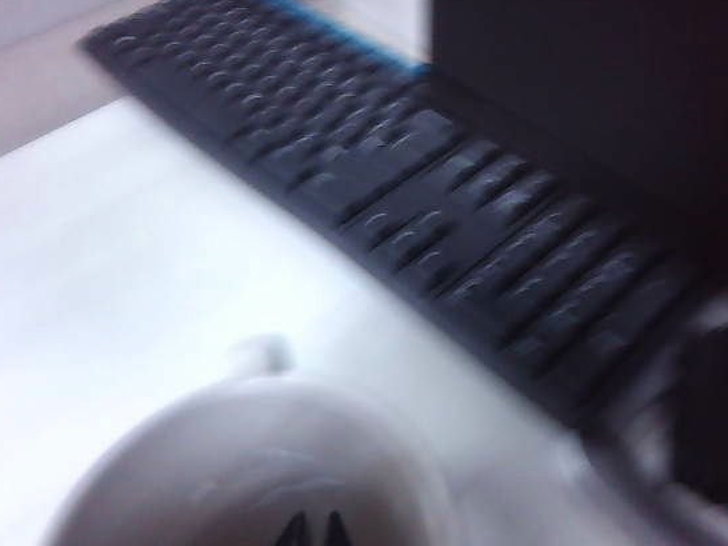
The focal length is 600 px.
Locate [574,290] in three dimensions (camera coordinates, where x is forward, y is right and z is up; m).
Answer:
(0.264, 0.092, -0.008)

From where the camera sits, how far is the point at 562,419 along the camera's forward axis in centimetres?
23.4

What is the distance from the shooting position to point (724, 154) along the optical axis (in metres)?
0.170

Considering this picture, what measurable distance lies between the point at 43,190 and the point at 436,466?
28.9 cm

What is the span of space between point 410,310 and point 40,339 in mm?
183

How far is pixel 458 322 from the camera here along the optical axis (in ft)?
0.861

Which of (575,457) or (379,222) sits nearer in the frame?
(575,457)

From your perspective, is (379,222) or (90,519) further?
(379,222)

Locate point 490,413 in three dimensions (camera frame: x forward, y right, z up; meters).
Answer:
(0.260, 0.054, -0.061)

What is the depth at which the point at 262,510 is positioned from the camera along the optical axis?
0.160 meters

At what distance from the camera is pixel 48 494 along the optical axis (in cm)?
25.2

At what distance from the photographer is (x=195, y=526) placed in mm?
158

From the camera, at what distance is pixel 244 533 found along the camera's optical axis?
163mm

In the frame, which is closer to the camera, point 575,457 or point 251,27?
point 575,457

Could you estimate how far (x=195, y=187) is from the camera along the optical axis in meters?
0.366

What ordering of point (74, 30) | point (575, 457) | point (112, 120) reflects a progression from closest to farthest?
point (575, 457) < point (112, 120) < point (74, 30)

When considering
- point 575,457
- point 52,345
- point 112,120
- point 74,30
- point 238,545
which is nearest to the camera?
point 238,545

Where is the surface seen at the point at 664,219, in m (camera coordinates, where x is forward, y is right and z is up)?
(0.198, 0.099, 0.017)

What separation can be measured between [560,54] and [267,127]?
0.657 ft

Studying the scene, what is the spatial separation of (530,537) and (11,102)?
51.6cm

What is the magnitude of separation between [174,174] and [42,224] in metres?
0.079

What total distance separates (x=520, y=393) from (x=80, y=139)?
1.068ft

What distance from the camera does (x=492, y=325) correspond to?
0.843 ft
